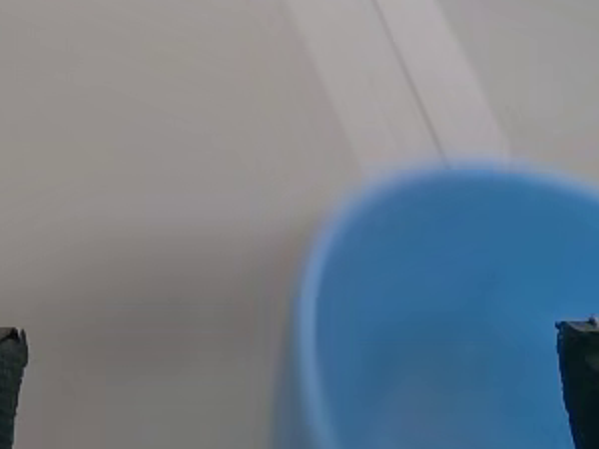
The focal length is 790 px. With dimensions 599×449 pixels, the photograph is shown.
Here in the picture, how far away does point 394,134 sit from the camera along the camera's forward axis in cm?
24.4

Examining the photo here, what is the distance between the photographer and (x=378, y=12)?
26.8 cm

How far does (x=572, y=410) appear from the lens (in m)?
0.100

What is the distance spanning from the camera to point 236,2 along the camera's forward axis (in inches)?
9.30

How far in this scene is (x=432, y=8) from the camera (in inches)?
11.23

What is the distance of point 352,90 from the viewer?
0.800 ft

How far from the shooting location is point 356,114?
0.787 ft

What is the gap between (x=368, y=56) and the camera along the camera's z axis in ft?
0.838
